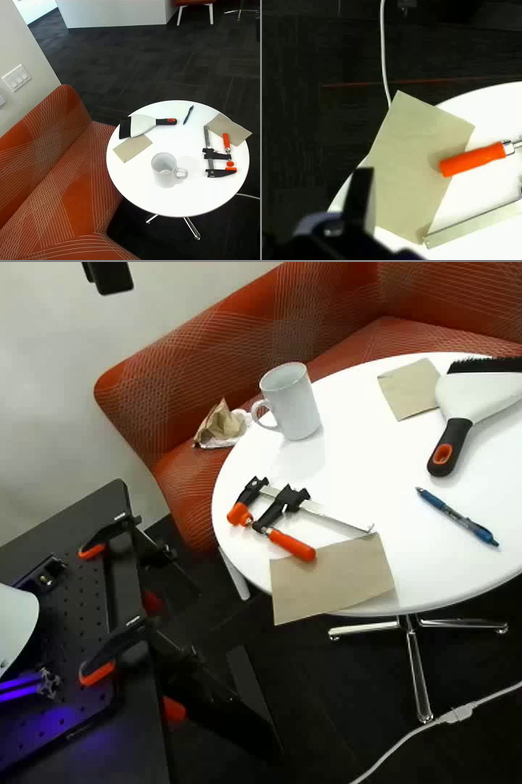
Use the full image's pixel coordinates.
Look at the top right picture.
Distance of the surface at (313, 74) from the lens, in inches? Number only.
50.5
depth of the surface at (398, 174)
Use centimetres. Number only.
56.0
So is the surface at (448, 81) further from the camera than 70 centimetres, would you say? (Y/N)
Y
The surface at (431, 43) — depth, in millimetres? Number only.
1274
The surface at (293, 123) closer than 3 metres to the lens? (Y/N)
Y
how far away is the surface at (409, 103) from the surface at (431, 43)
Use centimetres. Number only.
75.7
